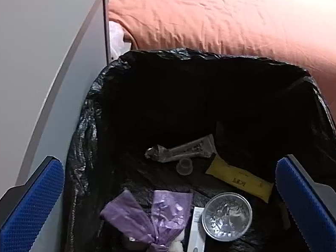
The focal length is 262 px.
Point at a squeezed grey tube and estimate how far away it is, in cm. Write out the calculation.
Pixel: (182, 149)
Endpoints: (149, 158), (214, 145)
Apparent size = √((214 − 149)² + (158 − 145)²) = 66 px
Real size ≈ 13.4 cm
Depth = focal length × real size / apparent size = 262 × 13.4 / 66 = 53.2 cm
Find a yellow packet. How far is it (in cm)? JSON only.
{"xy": [240, 182], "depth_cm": 47.0}
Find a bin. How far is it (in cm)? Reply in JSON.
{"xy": [327, 121], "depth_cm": 33.1}
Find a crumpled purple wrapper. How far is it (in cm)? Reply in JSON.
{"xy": [170, 212], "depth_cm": 37.9}
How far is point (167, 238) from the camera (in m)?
0.36
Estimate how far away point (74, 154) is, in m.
0.28
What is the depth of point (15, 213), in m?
0.07
